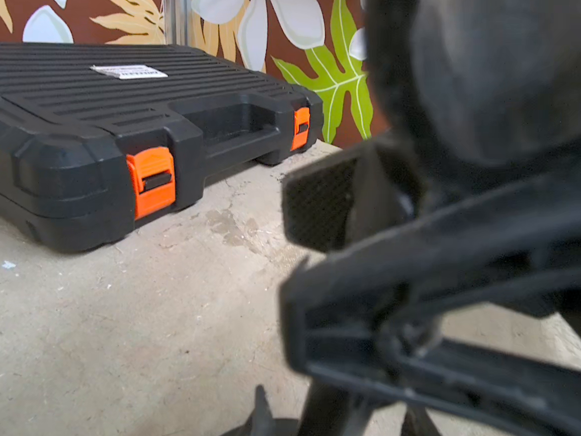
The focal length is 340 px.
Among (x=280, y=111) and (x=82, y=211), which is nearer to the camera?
(x=82, y=211)

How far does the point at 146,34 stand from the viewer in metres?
0.64

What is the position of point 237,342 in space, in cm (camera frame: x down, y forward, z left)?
(7.6, 22.5, 3.3)

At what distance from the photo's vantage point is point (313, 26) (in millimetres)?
570

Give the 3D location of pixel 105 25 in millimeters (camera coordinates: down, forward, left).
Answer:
(-272, 573, 273)

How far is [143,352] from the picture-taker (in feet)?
0.70

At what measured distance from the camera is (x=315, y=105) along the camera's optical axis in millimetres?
470

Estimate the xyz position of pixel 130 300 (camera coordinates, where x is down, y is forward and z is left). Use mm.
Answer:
(52, 245, 104)

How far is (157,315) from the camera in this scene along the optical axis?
0.24 m

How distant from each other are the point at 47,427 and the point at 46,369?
0.108ft

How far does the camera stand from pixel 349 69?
22.37 inches

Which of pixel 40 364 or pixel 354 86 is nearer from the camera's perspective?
pixel 40 364

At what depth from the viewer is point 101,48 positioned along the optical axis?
0.48 m

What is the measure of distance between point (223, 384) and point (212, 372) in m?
0.01

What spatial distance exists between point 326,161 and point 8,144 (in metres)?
0.25

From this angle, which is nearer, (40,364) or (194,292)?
(40,364)

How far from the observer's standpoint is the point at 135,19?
2.014ft

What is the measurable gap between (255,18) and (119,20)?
0.21 metres

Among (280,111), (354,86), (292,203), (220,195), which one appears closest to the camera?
(292,203)

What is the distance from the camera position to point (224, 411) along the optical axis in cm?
18.8

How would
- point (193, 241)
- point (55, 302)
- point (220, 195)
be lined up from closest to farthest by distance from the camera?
point (55, 302) < point (193, 241) < point (220, 195)

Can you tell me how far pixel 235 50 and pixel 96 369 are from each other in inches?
23.08
